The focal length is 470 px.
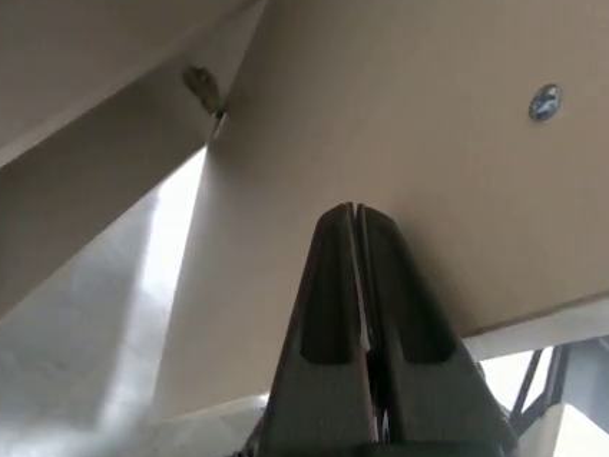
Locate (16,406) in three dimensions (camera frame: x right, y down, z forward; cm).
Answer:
(-35.5, 22.0, 57.8)

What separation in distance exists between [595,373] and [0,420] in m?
0.659

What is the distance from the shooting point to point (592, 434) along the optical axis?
1.212ft

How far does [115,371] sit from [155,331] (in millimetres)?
79

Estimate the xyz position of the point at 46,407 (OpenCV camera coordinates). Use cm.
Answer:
(-32.7, 22.8, 59.4)

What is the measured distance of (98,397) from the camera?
2.063 feet

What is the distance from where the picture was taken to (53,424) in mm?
591

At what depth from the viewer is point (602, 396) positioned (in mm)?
402

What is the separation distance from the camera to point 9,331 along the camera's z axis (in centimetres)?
60.4

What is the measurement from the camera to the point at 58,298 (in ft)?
2.106

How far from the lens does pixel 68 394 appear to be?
61.1 centimetres

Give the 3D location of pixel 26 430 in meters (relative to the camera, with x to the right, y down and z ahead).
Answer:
(-0.342, 0.249, 0.575)

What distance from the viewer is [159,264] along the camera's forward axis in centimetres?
73.4

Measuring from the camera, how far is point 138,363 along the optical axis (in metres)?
0.674
